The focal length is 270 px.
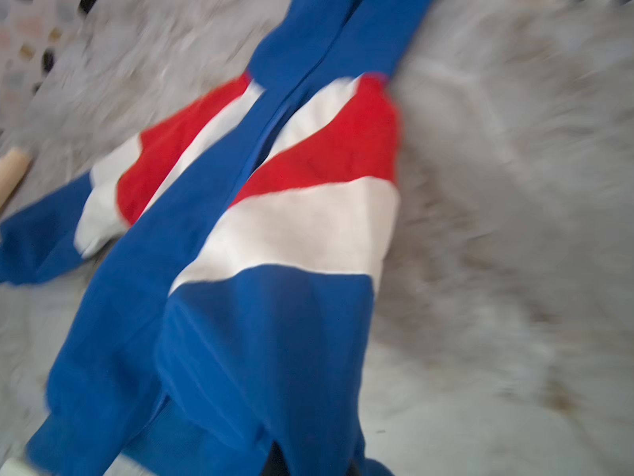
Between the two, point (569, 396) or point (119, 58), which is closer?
point (569, 396)

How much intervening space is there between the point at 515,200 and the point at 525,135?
0.068m

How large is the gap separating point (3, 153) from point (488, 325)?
75.1 cm

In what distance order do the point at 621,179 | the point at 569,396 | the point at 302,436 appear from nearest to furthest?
the point at 302,436 < the point at 569,396 < the point at 621,179

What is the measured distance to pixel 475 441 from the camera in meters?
0.221

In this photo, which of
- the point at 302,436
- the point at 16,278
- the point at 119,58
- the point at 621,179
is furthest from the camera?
the point at 119,58

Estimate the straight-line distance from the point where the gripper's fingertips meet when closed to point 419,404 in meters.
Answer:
0.187

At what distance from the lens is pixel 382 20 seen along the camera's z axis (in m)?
0.310

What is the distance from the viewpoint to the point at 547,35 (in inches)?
11.81

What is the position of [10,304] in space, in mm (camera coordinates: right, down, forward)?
(-422, 85, 353)

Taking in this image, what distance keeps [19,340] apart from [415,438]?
0.483 metres

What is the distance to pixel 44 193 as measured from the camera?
1.294 ft

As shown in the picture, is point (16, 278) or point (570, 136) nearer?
point (570, 136)

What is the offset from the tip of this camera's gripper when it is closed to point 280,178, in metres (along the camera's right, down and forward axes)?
(-0.024, -0.092, 0.107)

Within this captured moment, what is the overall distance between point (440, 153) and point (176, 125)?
0.322 meters

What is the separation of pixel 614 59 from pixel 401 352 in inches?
13.82

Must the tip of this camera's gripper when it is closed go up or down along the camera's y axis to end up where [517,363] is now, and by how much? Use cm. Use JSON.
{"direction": "down", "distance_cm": 4.8}

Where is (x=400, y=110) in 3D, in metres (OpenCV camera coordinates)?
(0.096, -0.138, 0.310)

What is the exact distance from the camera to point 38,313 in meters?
0.340

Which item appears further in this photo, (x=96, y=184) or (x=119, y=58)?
(x=119, y=58)

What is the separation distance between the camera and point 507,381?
0.744ft

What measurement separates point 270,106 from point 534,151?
0.278 metres

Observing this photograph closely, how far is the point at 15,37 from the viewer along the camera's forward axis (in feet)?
1.529

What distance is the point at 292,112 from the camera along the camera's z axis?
297mm

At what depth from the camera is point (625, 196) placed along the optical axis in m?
0.245

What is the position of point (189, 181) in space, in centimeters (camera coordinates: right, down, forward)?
(-13.1, -5.4, 27.0)

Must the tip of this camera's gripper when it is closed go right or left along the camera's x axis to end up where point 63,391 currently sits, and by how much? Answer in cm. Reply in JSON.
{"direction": "left", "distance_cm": 20.7}
